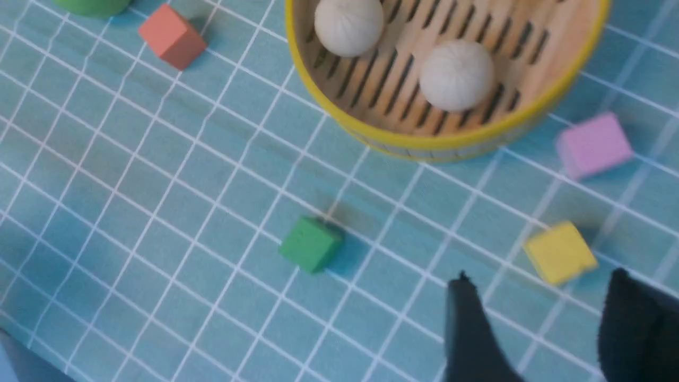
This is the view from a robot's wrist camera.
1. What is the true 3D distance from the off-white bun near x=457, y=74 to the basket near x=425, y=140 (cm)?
About 4.9 centimetres.
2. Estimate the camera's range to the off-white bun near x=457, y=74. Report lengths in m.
About 0.324 metres.
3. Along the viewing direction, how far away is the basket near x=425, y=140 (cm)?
About 32.7 centimetres.
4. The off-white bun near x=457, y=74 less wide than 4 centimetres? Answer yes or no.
No.
